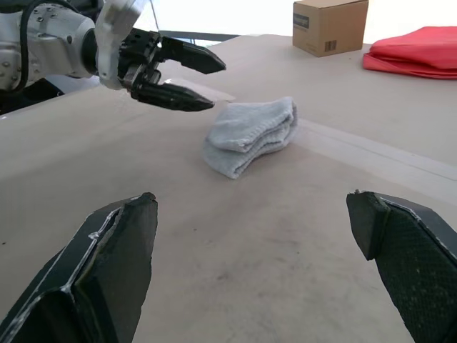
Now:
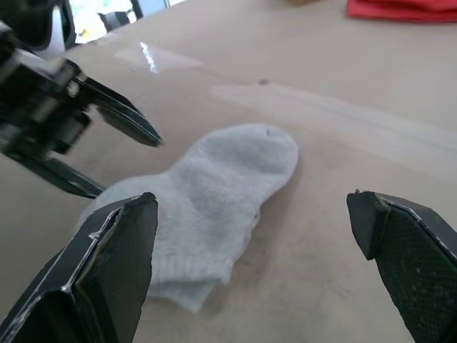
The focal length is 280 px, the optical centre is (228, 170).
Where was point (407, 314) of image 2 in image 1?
on the gripper
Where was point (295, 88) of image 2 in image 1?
[318, 123]
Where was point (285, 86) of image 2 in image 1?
[310, 121]
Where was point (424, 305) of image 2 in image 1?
on the gripper
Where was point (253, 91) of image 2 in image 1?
hidden
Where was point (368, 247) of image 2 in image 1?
on the gripper
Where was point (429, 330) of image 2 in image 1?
on the gripper
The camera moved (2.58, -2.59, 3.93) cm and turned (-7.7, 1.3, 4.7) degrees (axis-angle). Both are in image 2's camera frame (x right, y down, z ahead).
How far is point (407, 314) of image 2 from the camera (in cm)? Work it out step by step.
Same point in image 1: it moves with the camera, so can't triangulate
Depth: about 7.4 cm
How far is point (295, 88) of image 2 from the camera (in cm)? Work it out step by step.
Same point in image 1: (318, 123)
Lens distortion: small
With the camera's turn undone = (318, 123) rotated by (7.7, -1.3, -4.7) degrees = (308, 76)
Shift in x = 308 - 295 = 13 px
Pixels from centre = 308 - 228 = 80 px
Depth = (focal length * move right - pixels from centre * move ahead) / shift = (280 * 2.58 - 80 * 3.93) / 13 = (722.4 - 314.4) / 13 = 408 / 13 = 31.4 cm
